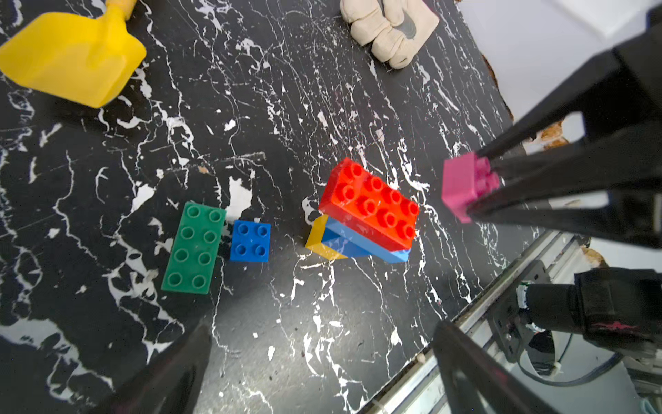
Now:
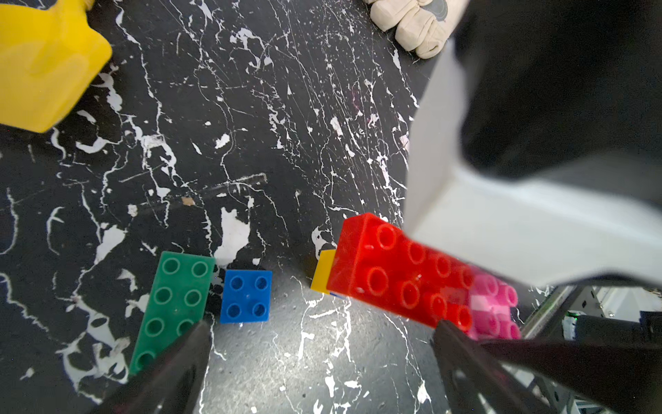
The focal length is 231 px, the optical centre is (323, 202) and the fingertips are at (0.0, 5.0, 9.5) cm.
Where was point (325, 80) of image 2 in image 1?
[313, 82]
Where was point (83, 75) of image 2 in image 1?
[124, 68]
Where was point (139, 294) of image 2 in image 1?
[165, 238]
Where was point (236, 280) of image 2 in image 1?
[243, 227]
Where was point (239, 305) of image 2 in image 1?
[245, 246]
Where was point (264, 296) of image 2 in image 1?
[265, 241]
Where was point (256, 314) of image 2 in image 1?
[258, 254]
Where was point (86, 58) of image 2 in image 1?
[125, 55]
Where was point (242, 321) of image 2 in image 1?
[247, 259]
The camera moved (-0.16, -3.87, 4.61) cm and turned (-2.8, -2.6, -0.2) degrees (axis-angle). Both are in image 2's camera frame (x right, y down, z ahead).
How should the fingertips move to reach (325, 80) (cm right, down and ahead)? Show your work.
In image 1: (313, 82)
Lens distortion: small, but non-square pixels can throw off triangulation
Depth by eye: about 24.5 cm
Right of the camera: about 0.2 cm
Down from the camera: about -12.1 cm
From the fingertips = (right, down, depth) - fingertips = (0.2, -12.1, 24.5) - (0.0, 5.0, 9.5) = (0.2, -17.1, 15.0) cm
Between the fingers? no
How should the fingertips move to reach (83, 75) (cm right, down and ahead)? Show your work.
In image 1: (124, 68)
Lens distortion: small
Without the rotation = (124, 68) rotated by (2.8, 2.6, 0.2) degrees = (137, 57)
Parallax in x = 137 - 83 = 54 px
Pixels from centre = 137 - 323 = -186 px
Depth = (focal length * move right - pixels from centre * move ahead) / parallax = (231 * (-0.16) - (-186) * 4.61) / 54 = (-36.96 - (-857.46)) / 54 = 820.5 / 54 = 15.2 cm
Right of the camera: about -15.9 cm
Down from the camera: about -7.9 cm
From the fingertips = (right, down, depth) - fingertips = (-15.9, -7.9, 15.2) - (0.0, 5.0, 9.5) = (-15.9, -12.9, 5.7) cm
Between the fingers? no
